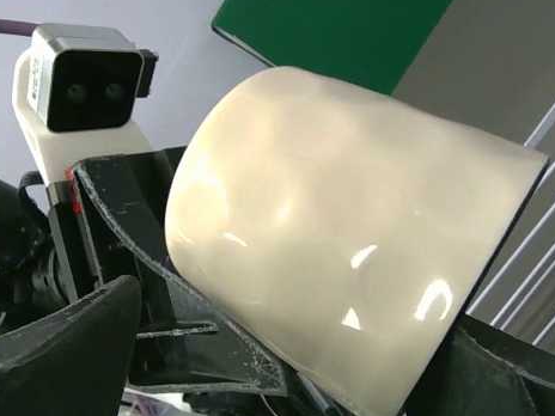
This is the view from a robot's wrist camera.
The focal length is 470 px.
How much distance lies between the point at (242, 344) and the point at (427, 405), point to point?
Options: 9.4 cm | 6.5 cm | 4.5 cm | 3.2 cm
9.4 cm
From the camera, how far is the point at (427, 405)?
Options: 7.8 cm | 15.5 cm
7.8 cm
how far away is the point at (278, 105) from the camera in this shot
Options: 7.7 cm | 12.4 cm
12.4 cm
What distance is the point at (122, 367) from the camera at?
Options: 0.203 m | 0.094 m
0.094 m
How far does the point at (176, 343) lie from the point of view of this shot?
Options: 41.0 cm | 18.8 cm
18.8 cm
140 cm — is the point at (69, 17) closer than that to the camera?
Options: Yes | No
Yes
